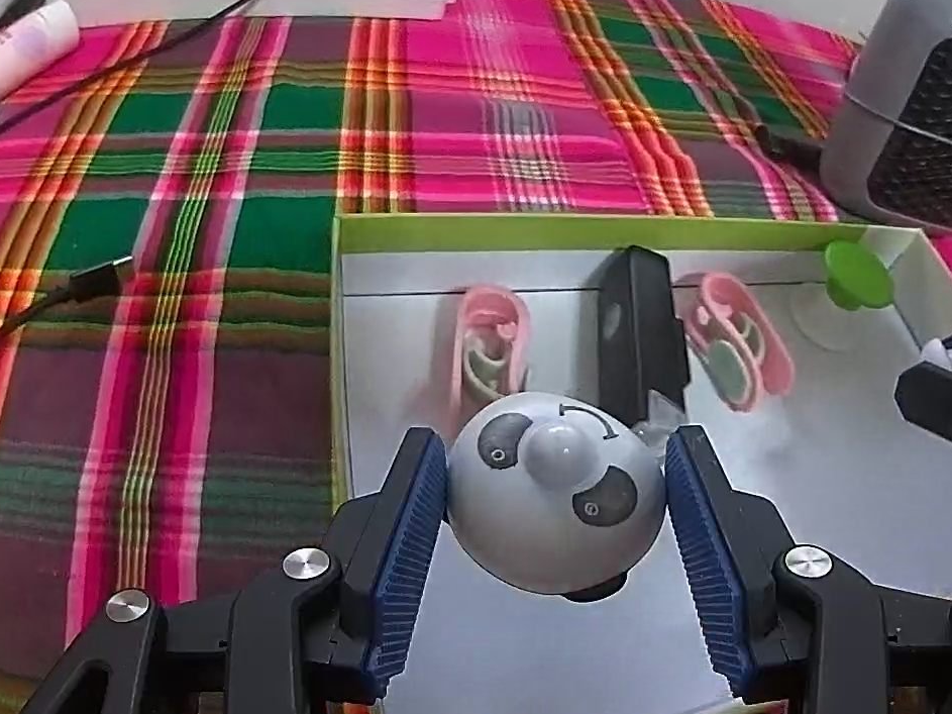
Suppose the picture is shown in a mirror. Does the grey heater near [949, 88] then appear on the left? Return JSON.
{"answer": "yes"}

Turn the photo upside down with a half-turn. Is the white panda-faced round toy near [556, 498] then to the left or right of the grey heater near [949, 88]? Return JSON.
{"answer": "right"}

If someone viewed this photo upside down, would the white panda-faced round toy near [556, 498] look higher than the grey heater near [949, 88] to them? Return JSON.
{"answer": "yes"}

